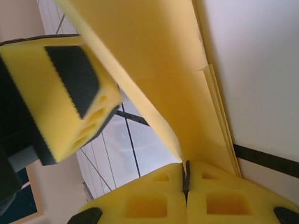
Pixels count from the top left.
Which way should the end effector shift to line up with the paper near (139, 10), left or right?

Left.

End effector frame, image vertical: up or down toward the paper near (139, 10)?

Up.

Report the depth value at the paper near (139, 10). Roughly is fine. Write numbers in words.

Eight centimetres.

